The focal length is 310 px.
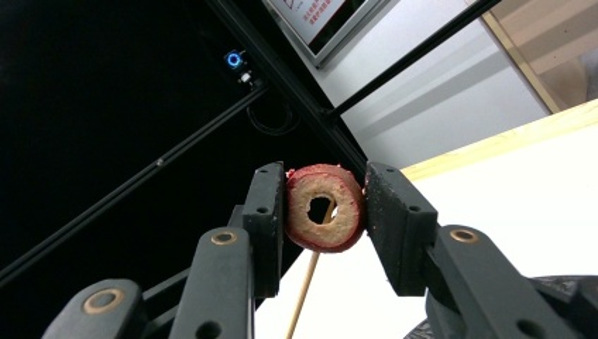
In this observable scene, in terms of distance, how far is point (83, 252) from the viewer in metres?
1.031

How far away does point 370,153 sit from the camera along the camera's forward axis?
71.57 inches

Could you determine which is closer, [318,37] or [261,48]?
[261,48]

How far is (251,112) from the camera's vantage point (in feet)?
4.847

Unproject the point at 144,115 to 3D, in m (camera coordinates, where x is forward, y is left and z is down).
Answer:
(1.253, 0.631, -0.222)

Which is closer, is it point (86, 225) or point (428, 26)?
point (86, 225)

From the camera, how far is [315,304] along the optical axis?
0.374 metres

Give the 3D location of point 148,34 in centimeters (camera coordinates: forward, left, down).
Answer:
(132.5, 65.1, -58.5)

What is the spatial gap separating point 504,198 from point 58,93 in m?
1.394

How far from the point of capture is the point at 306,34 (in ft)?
5.213

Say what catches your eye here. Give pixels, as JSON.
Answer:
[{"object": "red ring slice", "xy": [325, 208]}]

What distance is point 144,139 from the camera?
4.045 ft

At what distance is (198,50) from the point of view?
1.431 meters

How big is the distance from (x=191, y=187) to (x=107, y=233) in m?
0.335

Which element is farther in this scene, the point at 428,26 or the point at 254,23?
the point at 254,23

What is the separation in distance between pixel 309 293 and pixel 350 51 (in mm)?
1351

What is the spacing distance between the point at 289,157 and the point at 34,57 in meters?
1.069

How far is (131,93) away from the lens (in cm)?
124.4
